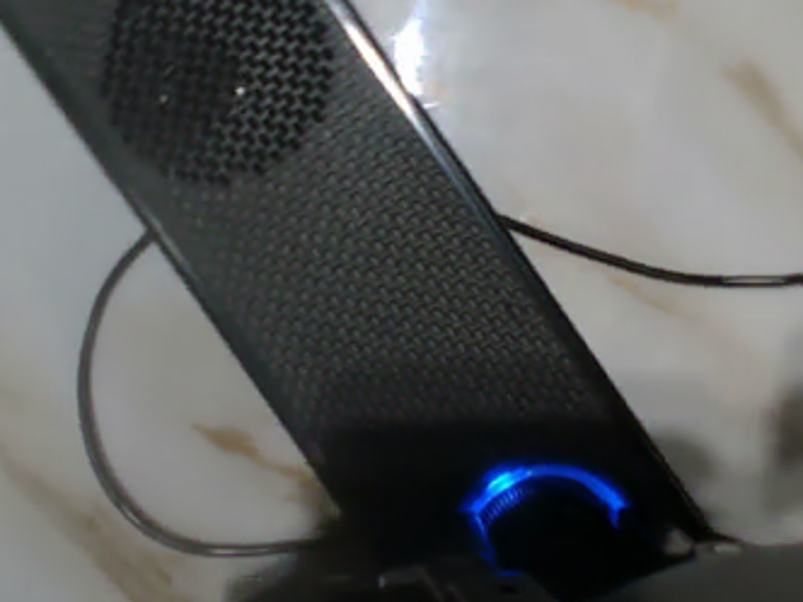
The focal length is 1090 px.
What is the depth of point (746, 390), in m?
0.27
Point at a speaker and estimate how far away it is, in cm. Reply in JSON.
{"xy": [170, 6], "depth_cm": 25.2}
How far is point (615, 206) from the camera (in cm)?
26.9
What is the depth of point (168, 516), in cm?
27.3
